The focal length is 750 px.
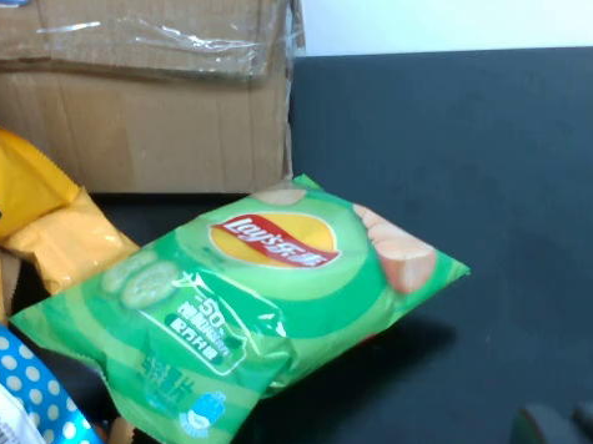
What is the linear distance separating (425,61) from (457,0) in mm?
58

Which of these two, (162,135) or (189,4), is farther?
(162,135)

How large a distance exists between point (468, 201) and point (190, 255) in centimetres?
22.3

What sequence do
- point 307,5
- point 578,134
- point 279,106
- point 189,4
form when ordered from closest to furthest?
point 189,4 < point 279,106 < point 578,134 < point 307,5

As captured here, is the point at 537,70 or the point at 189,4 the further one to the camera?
the point at 537,70

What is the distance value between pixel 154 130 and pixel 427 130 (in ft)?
0.690

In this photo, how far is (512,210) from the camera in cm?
50.1

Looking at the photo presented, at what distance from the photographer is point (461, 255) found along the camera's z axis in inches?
18.40

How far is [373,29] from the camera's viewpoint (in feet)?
2.183

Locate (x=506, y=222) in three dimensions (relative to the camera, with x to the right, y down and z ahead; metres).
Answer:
(0.133, 0.001, 0.491)

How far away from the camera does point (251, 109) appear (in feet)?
1.505

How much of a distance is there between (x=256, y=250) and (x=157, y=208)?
0.147 m

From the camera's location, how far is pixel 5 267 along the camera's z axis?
1.420ft

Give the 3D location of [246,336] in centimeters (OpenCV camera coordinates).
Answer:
(-2.2, 5.1, 33.3)

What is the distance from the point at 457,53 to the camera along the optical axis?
65.7 centimetres

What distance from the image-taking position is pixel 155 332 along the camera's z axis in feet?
1.071

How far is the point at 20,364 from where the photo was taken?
318mm

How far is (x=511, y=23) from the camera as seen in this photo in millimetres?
665

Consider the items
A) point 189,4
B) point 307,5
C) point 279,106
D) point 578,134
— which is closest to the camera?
point 189,4

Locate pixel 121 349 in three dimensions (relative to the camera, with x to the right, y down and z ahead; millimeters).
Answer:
(-77, 56, 327)

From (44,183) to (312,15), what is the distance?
310mm

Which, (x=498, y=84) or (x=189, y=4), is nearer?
(x=189, y=4)

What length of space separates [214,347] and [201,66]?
0.587ft
